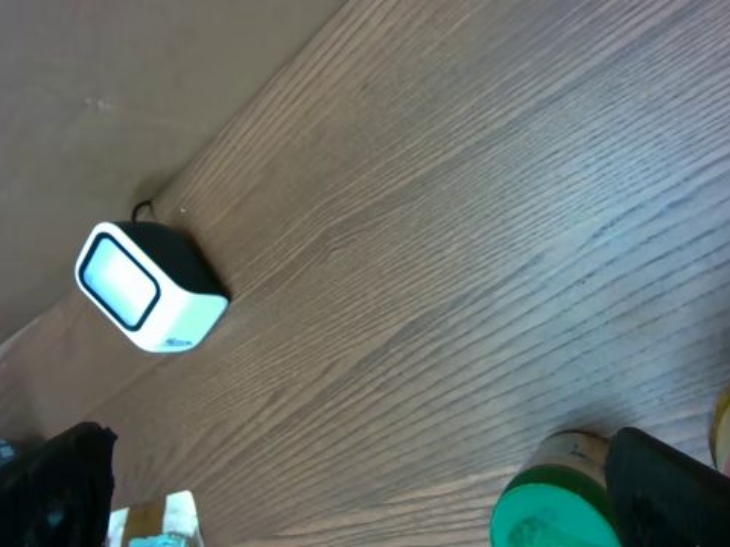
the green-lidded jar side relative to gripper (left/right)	Right.
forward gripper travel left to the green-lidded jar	10.0 cm.
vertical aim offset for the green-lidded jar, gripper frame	Down 14.0 cm.
